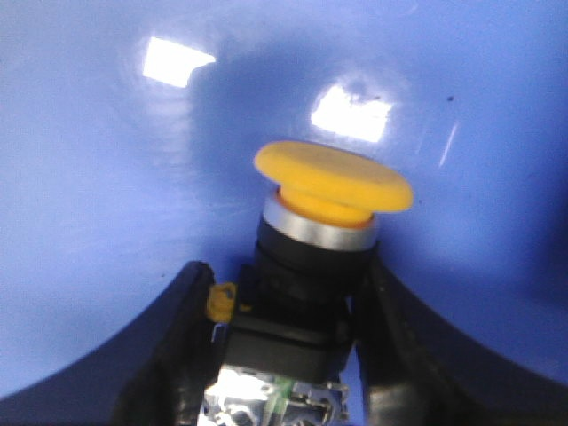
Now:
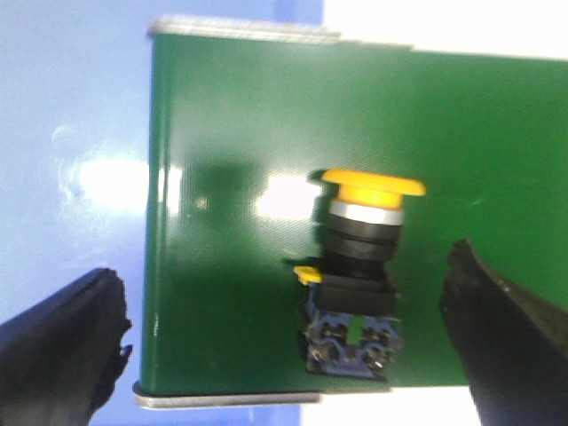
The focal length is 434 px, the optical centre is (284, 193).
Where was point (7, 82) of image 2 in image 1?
out of view
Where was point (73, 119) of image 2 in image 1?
out of view
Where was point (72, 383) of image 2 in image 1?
on the gripper
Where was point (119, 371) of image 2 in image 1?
on the gripper
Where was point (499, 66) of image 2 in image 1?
out of view
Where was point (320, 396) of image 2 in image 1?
out of view
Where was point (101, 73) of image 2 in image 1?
out of view
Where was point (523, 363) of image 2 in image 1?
on the gripper
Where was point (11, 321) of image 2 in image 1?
on the gripper
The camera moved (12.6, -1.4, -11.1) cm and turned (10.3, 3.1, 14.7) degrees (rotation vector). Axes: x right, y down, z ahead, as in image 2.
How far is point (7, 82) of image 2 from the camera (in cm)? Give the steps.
Same point in image 1: out of view, so can't triangulate
Depth ~ 23.5 cm
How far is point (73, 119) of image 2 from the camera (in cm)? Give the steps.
Same point in image 1: out of view, so can't triangulate
Depth ~ 23.9 cm
